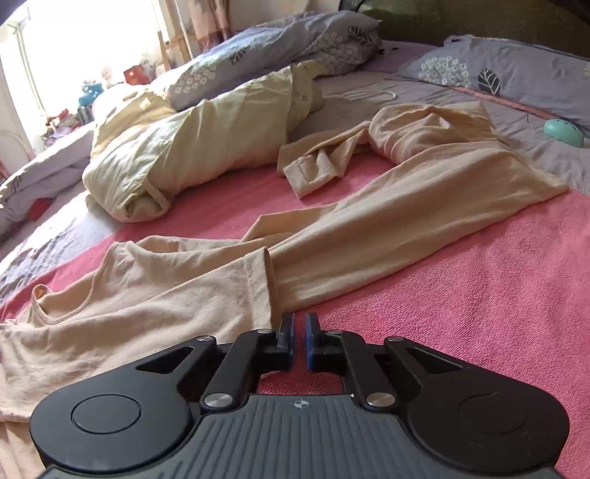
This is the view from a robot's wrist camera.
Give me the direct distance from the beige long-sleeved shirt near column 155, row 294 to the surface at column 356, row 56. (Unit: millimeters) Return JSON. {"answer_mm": 1016}
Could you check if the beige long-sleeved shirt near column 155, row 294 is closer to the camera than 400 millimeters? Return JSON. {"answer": true}
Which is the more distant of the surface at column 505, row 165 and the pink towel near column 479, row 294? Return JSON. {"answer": "surface at column 505, row 165"}
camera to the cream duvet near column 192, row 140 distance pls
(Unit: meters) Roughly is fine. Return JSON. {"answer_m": 0.34}
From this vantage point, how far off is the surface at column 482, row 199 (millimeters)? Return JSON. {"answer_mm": 205}
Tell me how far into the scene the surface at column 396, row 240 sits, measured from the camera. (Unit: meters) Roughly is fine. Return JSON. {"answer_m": 0.20}
